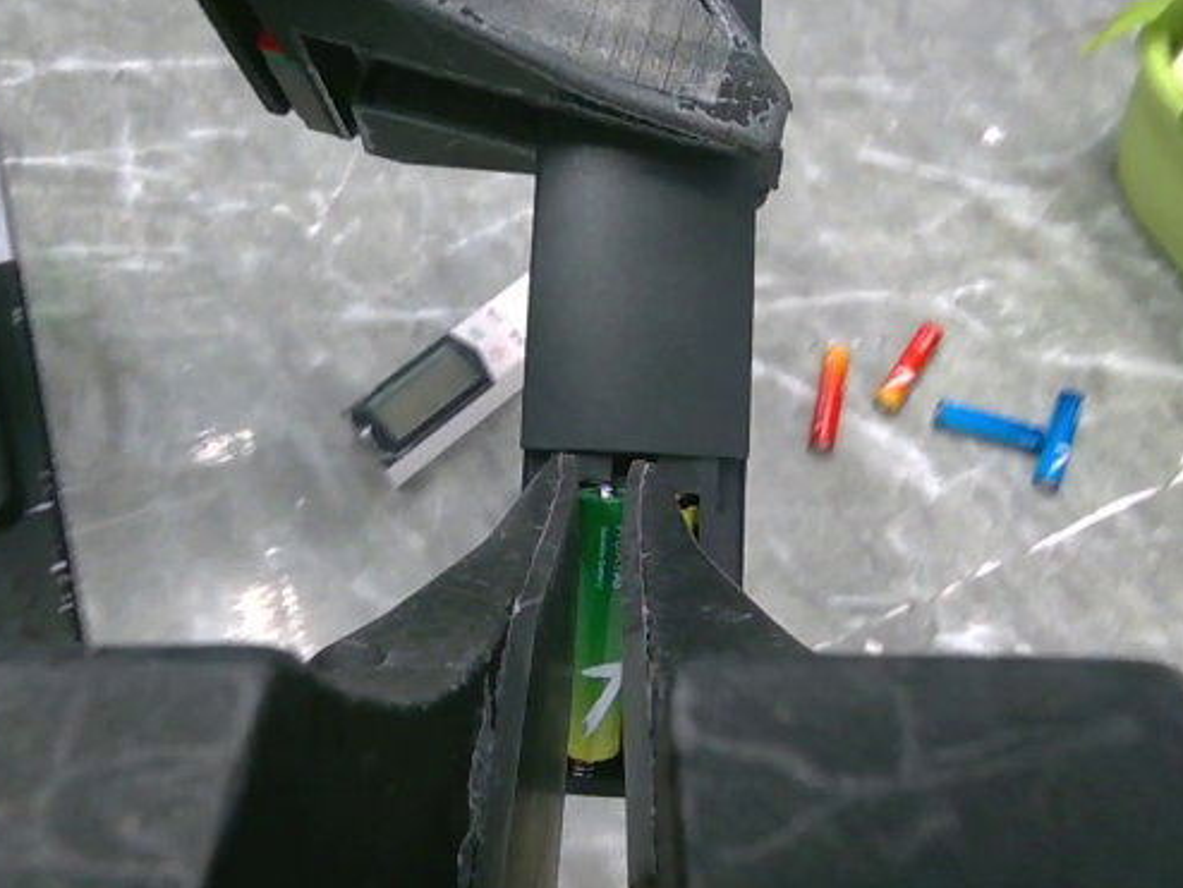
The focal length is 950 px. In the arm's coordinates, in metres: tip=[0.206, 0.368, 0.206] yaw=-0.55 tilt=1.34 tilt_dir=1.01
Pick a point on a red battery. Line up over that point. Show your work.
Red battery: pixel (836, 362)
Spot straight below the gripper: (603, 487)
Gap right in the image ≈ 0.092 m
Gap up in the image ≈ 0.124 m
Image right, in the arm's axes = (cos(yaw), sin(yaw)) = (cos(-0.55), sin(-0.55)) = (0.853, -0.523)
Image up, in the arm's axes = (-sin(yaw), cos(yaw)) = (0.523, 0.853)
Move = gap right · image right + gap up · image up = 0.092 · (0.853, -0.523) + 0.124 · (0.523, 0.853) = (0.143, 0.058) m
Target = tip + move = (0.206, 0.368) + (0.143, 0.058) = (0.349, 0.426) m
Distance to move = √(0.143² + 0.058²) = 0.154 m
Already lined up (within 0.02 m)? 0.154 ≥ 0.02, so no
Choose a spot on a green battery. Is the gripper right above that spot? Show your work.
Green battery: pixel (602, 508)
Spot straight below the gripper: (603, 487)
Gap right in the image ≈ 0.000 m
Gap up in the image ≈ -0.006 m
Image right, in the arm's axes = (cos(yaw), sin(yaw)) = (cos(-0.55), sin(-0.55)) = (0.853, -0.523)
Image up, in the arm's axes = (-sin(yaw), cos(yaw)) = (0.523, 0.853)
Move = gap right · image right + gap up · image up = 0.000 · (0.853, -0.523) + (-0.006) · (0.523, 0.853) = (-0.003, -0.005) m
Target = tip + move = (0.206, 0.368) + (-0.003, -0.005) = (0.203, 0.363) m
Distance to move = √((-0.003)² + (-0.005)²) = 0.006 m
Lined up (within 0.02 m)? 0.006 < 0.02, so yes
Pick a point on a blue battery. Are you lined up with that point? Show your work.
Blue battery: pixel (951, 417)
Spot straight below the gripper: (603, 487)
Gap right in the image ≈ 0.136 m
Gap up in the image ≈ 0.101 m
Image right, in the arm's axes = (cos(yaw), sin(yaw)) = (cos(-0.55), sin(-0.55)) = (0.853, -0.523)
Image up, in the arm's axes = (-sin(yaw), cos(yaw)) = (0.523, 0.853)
Move = gap right · image right + gap up · image up = 0.136 · (0.853, -0.523) + 0.101 · (0.523, 0.853) = (0.169, 0.015) m
Target = tip + move = (0.206, 0.368) + (0.169, 0.015) = (0.375, 0.383) m
Distance to move = √(0.169² + 0.015²) = 0.170 m
Lined up (within 0.02 m)? 0.170 ≥ 0.02, so no
